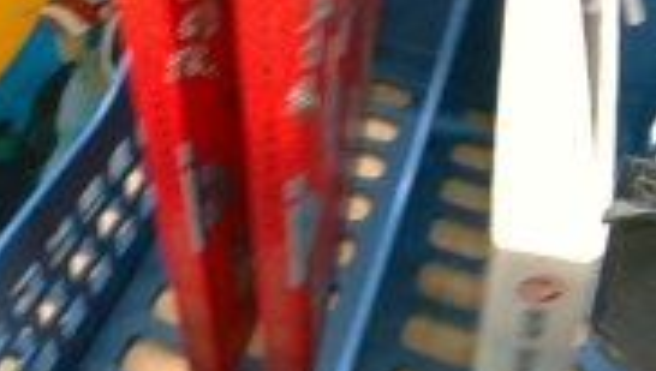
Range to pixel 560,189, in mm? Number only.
145
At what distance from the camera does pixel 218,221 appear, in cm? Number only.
20.0
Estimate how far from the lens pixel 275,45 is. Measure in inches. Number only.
5.7
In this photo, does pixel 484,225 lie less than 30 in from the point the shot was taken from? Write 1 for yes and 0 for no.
1
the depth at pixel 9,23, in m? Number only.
0.224
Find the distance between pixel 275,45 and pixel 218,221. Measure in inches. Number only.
2.7
